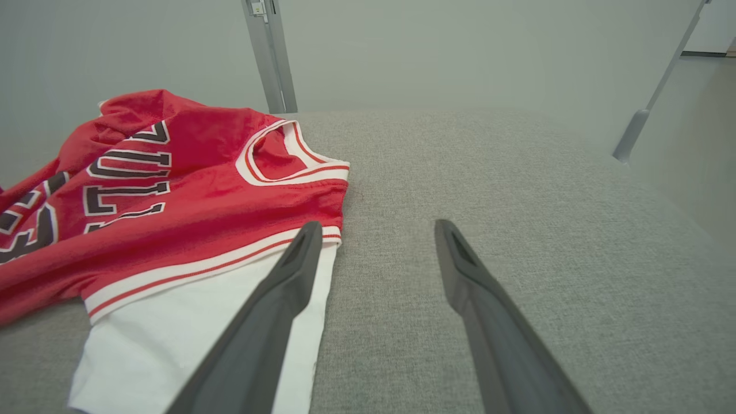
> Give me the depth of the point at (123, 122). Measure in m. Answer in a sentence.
The distance from the camera to the point at (123, 122) comes out to 0.236 meters.
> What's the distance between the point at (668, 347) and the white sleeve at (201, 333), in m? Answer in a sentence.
As the crow flies, the point at (668, 347) to the white sleeve at (201, 333) is 0.276 meters.
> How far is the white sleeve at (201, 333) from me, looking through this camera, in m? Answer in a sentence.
The picture puts the white sleeve at (201, 333) at a depth of 0.162 meters.
